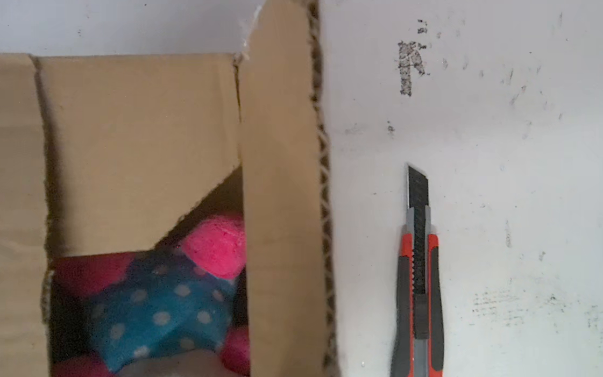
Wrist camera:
**Give the 3D distance separating the spot at pixel x=528, y=123 and the plush toy located at x=160, y=308.**
30.3 centimeters

**Give the 3D distance separating the spot at pixel x=33, y=233 and the spot at pixel x=27, y=80.**
4.9 centimeters

**Give the 3D distance separating the spot at pixel x=540, y=254 and the spot at pixel x=456, y=129.**
12.3 centimeters

**Give the 3D distance separating the spot at pixel x=90, y=242 and the spot at pixel x=429, y=37.**
28.7 centimeters

